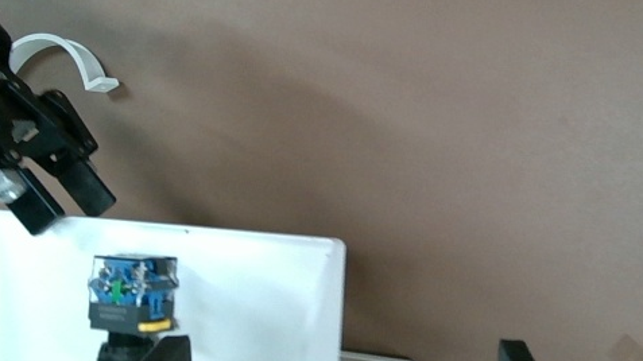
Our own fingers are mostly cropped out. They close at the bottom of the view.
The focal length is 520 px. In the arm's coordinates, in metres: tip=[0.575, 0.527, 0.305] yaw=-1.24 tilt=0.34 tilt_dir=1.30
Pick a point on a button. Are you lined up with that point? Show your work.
Button: pixel (131, 307)
Spot straight below the gripper: (468, 253)
Offset right in the picture ≈ -0.149 m
Offset up in the picture ≈ -0.009 m
Picture right, in the arm's axes = (cos(yaw), sin(yaw)) = (cos(-1.24), sin(-1.24)) = (0.325, -0.946)
Picture up, in the arm's axes = (-sin(yaw), cos(yaw)) = (0.946, 0.325)
Move = offset right × picture right + offset up × picture up = -0.149 × (0.325, -0.946) + (-0.009) × (0.946, 0.325) = (-0.057, 0.138) m
Goal = tip + move = (0.575, 0.527) + (-0.057, 0.138) = (0.518, 0.665) m
Length of the move = √((-0.057)² + 0.138²) = 0.149 m
Lined up (within 0.02 m)? 0.149 ≥ 0.02, so no
